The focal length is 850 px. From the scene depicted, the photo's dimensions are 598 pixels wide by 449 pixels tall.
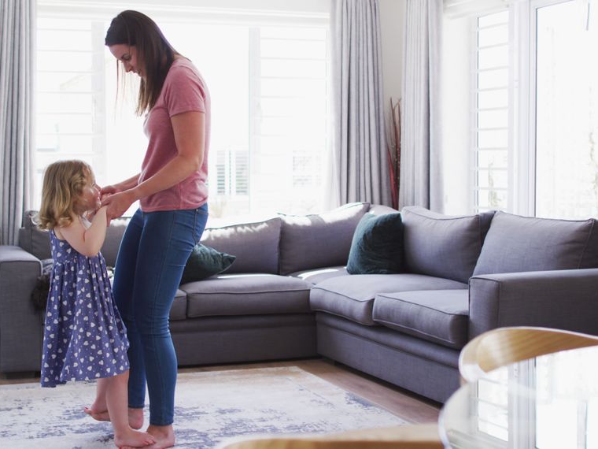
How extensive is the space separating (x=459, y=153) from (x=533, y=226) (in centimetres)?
191

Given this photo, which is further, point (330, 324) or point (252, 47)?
point (252, 47)

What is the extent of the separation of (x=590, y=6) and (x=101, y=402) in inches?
132

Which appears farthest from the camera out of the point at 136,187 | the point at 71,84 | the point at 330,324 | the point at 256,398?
the point at 71,84

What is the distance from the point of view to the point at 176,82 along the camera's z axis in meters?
2.74

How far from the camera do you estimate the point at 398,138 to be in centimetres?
608

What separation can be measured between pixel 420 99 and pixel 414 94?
10 centimetres

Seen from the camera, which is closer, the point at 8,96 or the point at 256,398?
the point at 256,398

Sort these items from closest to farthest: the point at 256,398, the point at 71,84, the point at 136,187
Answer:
1. the point at 136,187
2. the point at 256,398
3. the point at 71,84

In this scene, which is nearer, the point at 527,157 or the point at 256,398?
the point at 256,398

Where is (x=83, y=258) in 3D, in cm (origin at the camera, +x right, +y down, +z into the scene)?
(-75, 12, 296)

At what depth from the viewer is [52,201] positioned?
294 cm

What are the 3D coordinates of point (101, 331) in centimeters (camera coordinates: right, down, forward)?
(-67, 36, 287)

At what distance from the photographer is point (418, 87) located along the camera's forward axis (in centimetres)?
573

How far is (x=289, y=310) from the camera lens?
4.66 metres

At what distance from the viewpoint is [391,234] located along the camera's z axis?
4.85 meters

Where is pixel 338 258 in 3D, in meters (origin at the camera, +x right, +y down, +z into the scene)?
(0.25, 0.21, 5.31)

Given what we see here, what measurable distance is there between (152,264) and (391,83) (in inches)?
149

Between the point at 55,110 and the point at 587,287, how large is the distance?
11.3 feet

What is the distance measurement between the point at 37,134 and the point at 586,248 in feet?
11.1

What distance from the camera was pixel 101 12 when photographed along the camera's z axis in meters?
5.42

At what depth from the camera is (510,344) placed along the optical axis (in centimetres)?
171

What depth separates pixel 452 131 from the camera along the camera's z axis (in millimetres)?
5815
